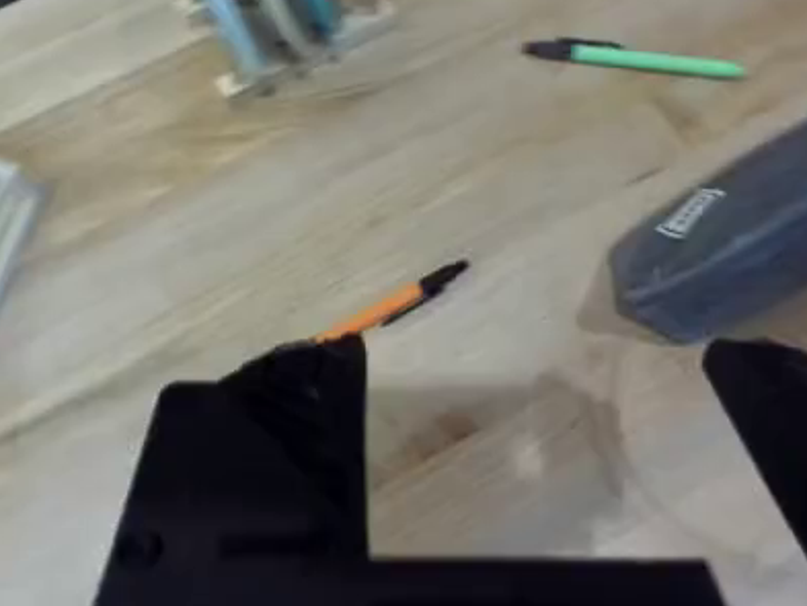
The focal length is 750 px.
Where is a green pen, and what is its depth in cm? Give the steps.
Position in the image: (641, 60)
Edges: (524, 44), (745, 71)
Size in the image = √((745 - 524)² + (71 - 44)²) = 223 px
Actual size ≈ 14.6 cm
Distance = focal length · actual size / size in the image = 750 · 14.6 / 223 = 49.1 cm
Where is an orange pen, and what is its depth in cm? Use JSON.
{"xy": [395, 305], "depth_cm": 46.4}
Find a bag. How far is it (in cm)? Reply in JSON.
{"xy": [805, 210], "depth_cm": 37.9}
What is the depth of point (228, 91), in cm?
48.8
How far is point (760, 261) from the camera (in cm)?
38.2
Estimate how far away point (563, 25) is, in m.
0.511
